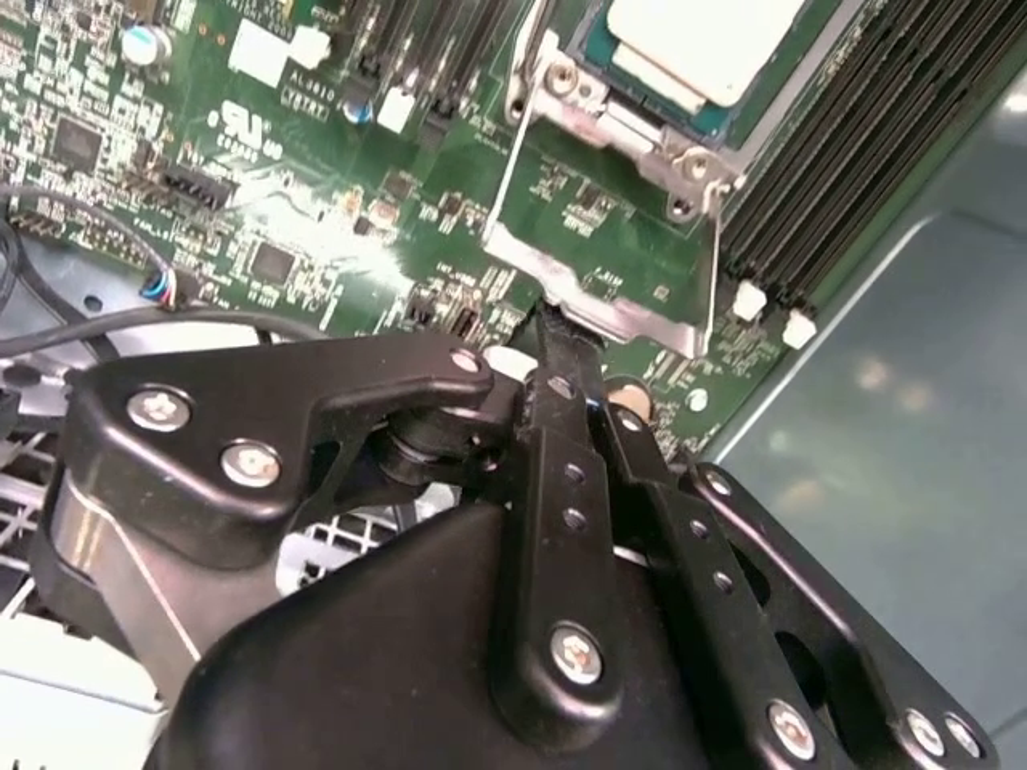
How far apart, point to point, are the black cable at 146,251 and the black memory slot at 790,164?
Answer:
7.2 in.
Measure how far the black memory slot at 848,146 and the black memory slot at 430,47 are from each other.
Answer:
4.8 in.
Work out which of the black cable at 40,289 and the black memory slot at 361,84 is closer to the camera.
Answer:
The black memory slot.
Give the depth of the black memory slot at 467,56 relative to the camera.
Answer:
6.5 in.
